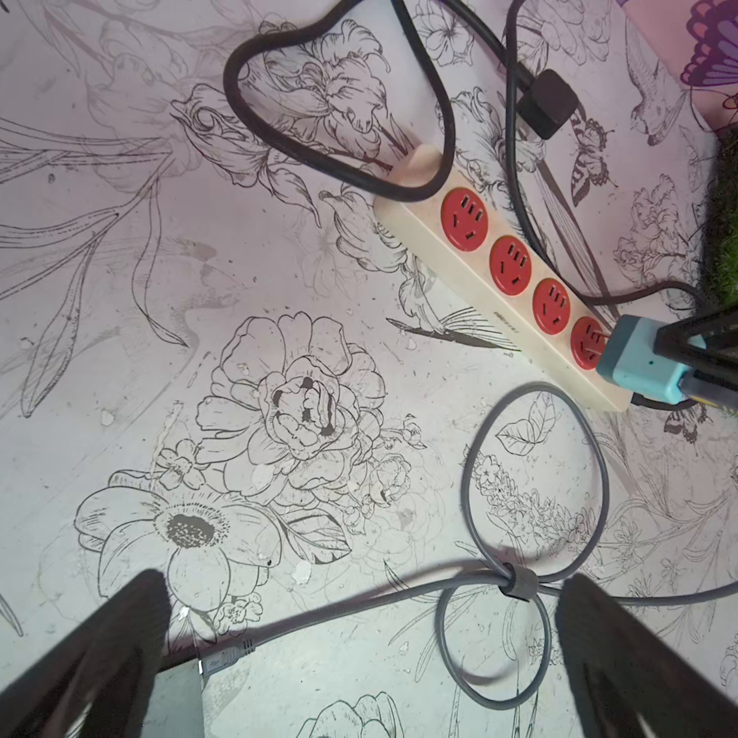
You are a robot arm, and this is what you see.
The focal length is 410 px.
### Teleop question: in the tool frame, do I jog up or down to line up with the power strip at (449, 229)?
Up.

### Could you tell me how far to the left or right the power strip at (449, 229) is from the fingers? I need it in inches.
Right 2.0 inches.

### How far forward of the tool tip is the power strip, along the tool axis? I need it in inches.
Roughly 7.8 inches.

